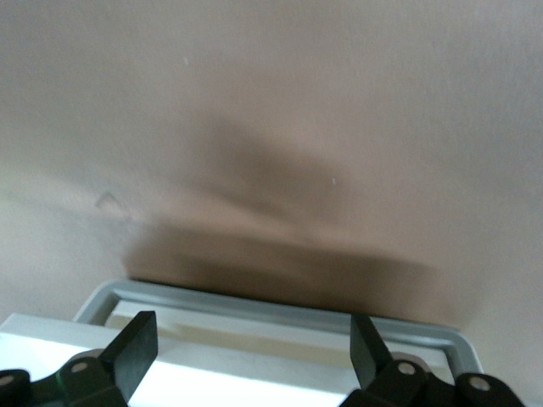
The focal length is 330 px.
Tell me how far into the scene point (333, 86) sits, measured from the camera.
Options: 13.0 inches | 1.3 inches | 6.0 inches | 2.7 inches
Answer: 6.0 inches
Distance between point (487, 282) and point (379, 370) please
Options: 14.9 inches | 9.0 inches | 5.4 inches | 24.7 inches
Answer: 5.4 inches
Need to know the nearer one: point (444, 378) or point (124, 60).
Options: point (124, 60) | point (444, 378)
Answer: point (124, 60)
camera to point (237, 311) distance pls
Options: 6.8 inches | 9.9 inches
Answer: 9.9 inches
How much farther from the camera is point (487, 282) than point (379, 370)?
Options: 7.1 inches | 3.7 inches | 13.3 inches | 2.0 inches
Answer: 3.7 inches
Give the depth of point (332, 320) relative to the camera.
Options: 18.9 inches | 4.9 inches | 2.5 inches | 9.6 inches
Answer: 9.6 inches
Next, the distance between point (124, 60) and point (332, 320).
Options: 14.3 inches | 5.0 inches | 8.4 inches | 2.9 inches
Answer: 8.4 inches
